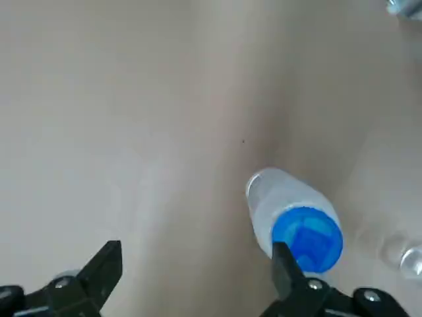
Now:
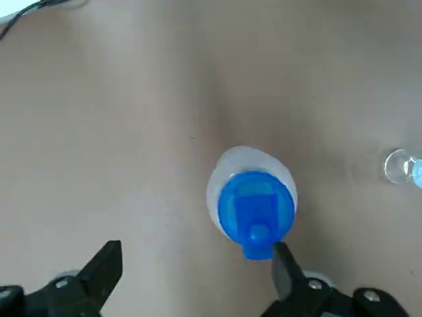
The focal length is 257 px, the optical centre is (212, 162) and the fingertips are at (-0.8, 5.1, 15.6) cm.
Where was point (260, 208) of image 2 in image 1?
[315, 243]
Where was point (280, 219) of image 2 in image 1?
[326, 258]
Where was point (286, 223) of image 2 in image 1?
[329, 263]
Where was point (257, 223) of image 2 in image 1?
[306, 254]
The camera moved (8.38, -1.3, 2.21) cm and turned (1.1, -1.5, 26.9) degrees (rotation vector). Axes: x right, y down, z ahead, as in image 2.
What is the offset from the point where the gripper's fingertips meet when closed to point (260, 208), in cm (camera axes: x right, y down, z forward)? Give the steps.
Match in image 1: (315, 243)
Lens distortion: small
With the camera's turn undone = (315, 243) rotated by (-1.1, 1.5, -26.9) degrees = (350, 191)
Shift in x = 350 - 260 = 90 px
Pixels from centre = 350 - 212 = 138 px
Depth = (focal length * move right - pixels from centre * move ahead) / shift = (257 * 8.38 - 138 * 2.21) / 90 = (2153.66 - 304.98) / 90 = 1848.68 / 90 = 20.5 cm
Right of the camera = (x - centre x) * depth / focal length = (260 - 212) * 20.5 / 257 = 3.8 cm
Down from the camera = (y - centre y) * depth / focal length = (208 - 162) * 20.5 / 257 = 3.7 cm
From the fingertips = (right, down, depth) - fingertips = (3.8, 3.7, 20.5) - (-0.8, 5.1, 15.6) = (4.6, -1.4, 4.9) cm
Between the fingers? no
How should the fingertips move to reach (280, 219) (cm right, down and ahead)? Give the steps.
Match in image 1: (326, 258)
Lens distortion: small
With the camera's turn undone = (326, 258) rotated by (-1.1, 1.5, -26.9) degrees = (368, 200)
Shift in x = 368 - 280 = 88 px
Pixels from centre = 368 - 212 = 156 px
Depth = (focal length * move right - pixels from centre * move ahead) / shift = (257 * 8.38 - 156 * 2.21) / 88 = (2153.66 - 344.76) / 88 = 1808.9 / 88 = 20.6 cm
Right of the camera = (x - centre x) * depth / focal length = (280 - 212) * 20.6 / 257 = 5.5 cm
Down from the camera = (y - centre y) * depth / focal length = (219 - 162) * 20.6 / 257 = 4.6 cm
From the fingertips = (right, down, depth) - fingertips = (5.5, 4.6, 20.6) - (-0.8, 5.1, 15.6) = (6.3, -0.5, 5.0) cm
Between the fingers? no
